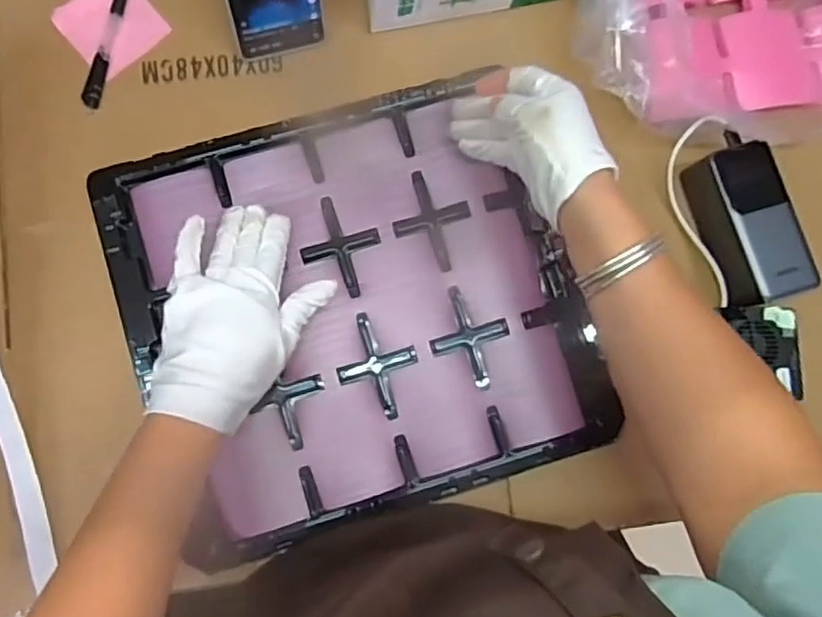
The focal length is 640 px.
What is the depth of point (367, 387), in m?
0.524
